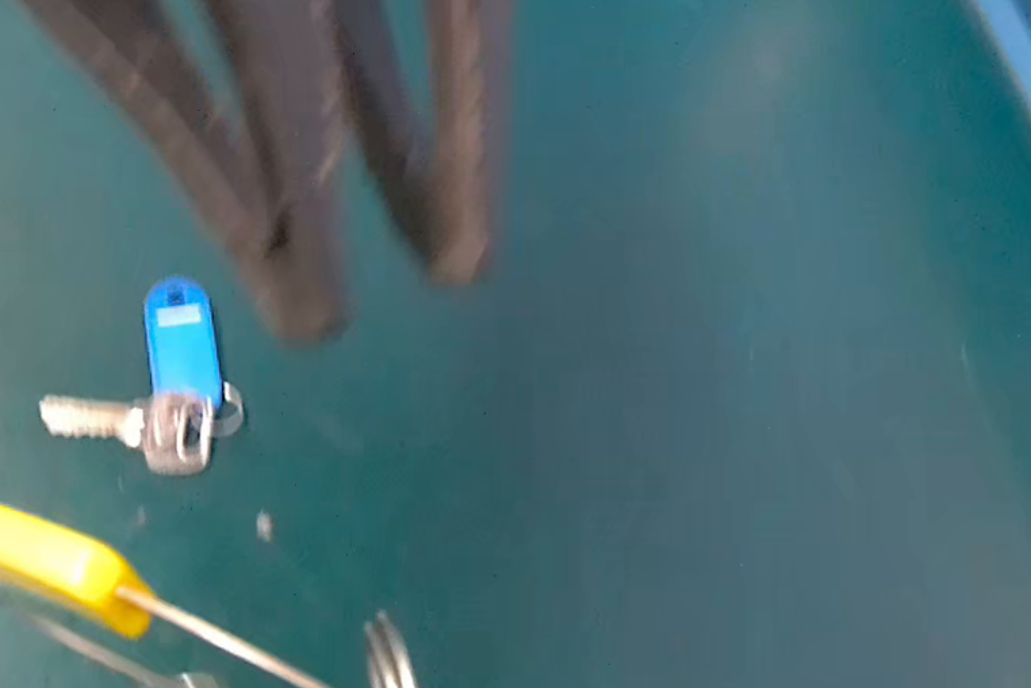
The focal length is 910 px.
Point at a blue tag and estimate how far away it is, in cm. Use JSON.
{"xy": [186, 369], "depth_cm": 30.6}
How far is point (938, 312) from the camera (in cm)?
43.5
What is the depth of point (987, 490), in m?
0.382
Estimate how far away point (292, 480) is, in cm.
30.0
